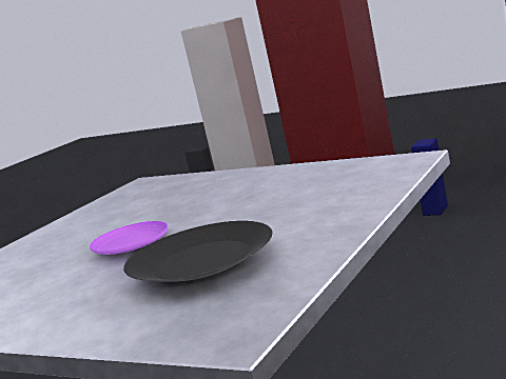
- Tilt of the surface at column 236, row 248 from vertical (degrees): 90
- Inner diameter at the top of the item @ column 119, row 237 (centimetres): 13.0
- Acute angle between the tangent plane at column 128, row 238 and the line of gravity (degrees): 88
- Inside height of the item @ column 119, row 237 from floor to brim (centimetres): 1.2
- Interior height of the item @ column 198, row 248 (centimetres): 1.8
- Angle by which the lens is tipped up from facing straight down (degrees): 76
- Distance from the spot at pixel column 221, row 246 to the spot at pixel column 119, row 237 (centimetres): 25.8
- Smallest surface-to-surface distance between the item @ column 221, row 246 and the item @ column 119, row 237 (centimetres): 3.9
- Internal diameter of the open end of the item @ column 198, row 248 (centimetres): 21.6
